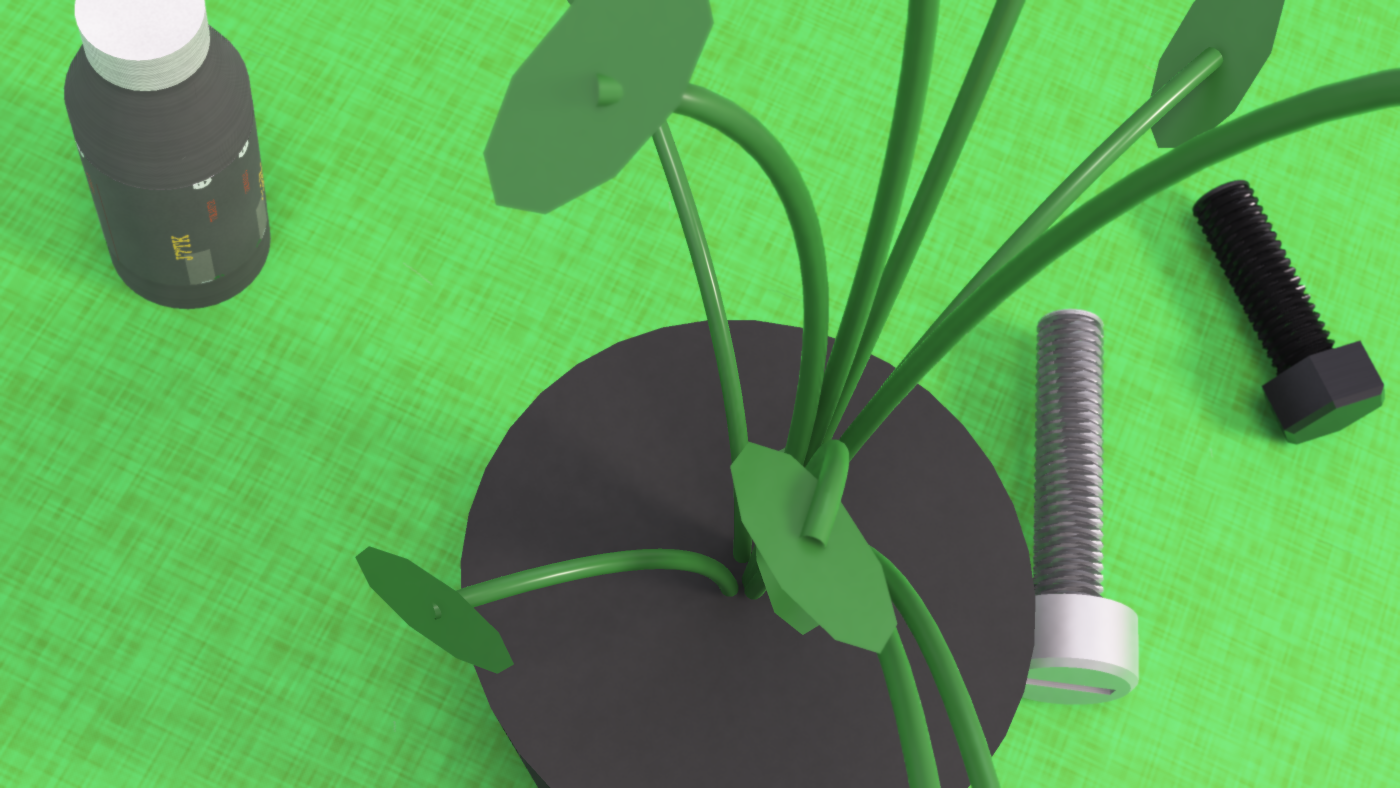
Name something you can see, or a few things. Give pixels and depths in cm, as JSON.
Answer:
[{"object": "bolt", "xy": [1070, 525], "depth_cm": 52.3}]

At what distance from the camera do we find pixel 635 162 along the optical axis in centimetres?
58.3

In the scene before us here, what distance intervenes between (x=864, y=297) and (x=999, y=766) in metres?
0.262

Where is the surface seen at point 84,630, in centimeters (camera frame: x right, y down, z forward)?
(-16.3, 6.3, 50.0)

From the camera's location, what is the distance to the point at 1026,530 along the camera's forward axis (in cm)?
55.0

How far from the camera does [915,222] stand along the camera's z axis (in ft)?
0.974

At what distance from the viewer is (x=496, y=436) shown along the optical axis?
1.768ft

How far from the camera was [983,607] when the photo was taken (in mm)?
415

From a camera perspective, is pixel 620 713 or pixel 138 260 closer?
pixel 620 713

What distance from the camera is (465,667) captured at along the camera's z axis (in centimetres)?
51.0

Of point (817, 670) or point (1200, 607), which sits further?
point (1200, 607)

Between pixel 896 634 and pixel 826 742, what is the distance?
0.417ft

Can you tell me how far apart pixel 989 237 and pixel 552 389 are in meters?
0.214

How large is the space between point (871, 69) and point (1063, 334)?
119mm

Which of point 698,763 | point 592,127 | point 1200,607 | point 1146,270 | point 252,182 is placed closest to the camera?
point 592,127

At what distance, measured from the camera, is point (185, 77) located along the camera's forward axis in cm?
45.7

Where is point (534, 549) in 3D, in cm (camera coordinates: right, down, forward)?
(-3.6, 3.4, 40.6)

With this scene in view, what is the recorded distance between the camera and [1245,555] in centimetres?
55.7
